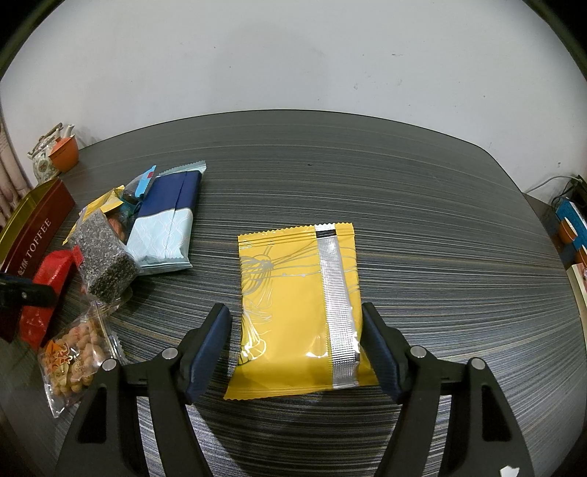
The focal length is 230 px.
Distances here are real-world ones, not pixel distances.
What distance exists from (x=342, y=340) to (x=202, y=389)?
0.07 meters

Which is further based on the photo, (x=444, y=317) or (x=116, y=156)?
(x=116, y=156)

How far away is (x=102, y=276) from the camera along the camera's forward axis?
0.320 feet

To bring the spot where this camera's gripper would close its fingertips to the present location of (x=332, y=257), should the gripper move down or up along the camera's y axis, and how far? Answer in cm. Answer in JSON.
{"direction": "up", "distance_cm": 3.2}

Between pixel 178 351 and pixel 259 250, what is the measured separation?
0.247 feet

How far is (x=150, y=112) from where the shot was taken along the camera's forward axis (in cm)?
34.7

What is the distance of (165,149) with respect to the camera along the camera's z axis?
27.4 cm

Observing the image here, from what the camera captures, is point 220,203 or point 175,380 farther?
point 220,203

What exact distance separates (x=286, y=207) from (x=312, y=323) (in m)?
0.11

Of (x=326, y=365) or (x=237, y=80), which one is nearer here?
(x=326, y=365)

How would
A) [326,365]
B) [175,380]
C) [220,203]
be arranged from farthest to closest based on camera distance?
[220,203]
[326,365]
[175,380]

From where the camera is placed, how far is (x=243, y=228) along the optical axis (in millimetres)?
170

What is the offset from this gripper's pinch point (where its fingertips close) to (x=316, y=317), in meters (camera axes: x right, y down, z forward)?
(0.011, -0.004, -0.025)

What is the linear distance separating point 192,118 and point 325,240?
15.63 inches

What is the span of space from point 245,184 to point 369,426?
213mm

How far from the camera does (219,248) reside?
0.519 feet

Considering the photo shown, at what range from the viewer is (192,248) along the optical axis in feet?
0.52

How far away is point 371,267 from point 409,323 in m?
0.05

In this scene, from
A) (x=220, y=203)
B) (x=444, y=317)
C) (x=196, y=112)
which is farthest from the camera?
(x=196, y=112)

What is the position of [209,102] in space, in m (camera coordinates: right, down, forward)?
(-0.154, -0.276, 0.339)

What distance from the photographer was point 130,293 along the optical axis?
13.1 centimetres

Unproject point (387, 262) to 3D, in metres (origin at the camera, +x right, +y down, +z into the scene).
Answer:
(0.068, 0.009, 0.150)

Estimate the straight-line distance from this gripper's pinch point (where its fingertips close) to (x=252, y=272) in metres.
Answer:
0.03

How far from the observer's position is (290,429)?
88 mm

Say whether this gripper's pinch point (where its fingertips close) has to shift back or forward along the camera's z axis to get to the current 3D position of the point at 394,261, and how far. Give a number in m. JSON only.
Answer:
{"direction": "forward", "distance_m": 0.021}

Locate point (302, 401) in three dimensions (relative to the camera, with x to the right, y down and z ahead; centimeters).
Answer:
(0.6, 7.9, 9.7)

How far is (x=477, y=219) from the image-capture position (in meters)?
0.18
